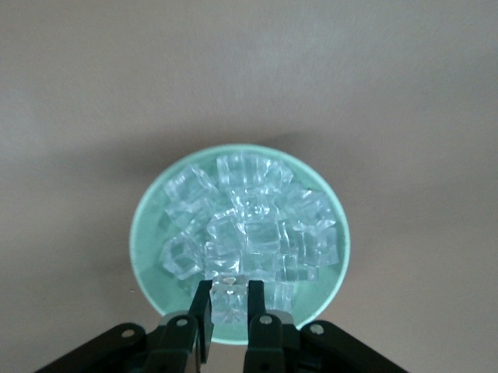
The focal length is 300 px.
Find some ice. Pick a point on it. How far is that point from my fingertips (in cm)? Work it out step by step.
Where the fingertips would meet: at (230, 297), depth ≈ 16.4 cm
Ice: at (229, 291), depth ≈ 15.5 cm
Forward = object depth − fingertip depth = 15.5 − 16.4 = -0.9 cm
Right of the fingertips ≈ 0.0 cm
Down from the fingertips ≈ -0.6 cm
Distance = √(forward² + right² + down²) = √((-0.9)² + 0.0² + (-0.6)²) = 1.1 cm
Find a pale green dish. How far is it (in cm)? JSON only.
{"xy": [151, 229], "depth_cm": 19.2}
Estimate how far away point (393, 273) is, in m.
0.251
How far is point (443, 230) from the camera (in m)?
0.241
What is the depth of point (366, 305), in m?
0.259
